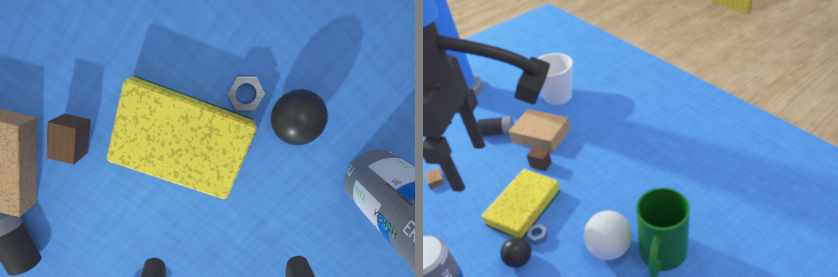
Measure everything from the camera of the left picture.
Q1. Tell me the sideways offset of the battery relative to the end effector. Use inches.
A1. 7.7 inches left

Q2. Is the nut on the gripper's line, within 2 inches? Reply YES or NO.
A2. NO

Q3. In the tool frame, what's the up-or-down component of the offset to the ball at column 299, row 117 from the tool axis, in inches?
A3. 2.5 inches up

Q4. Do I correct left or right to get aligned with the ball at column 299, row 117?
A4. right

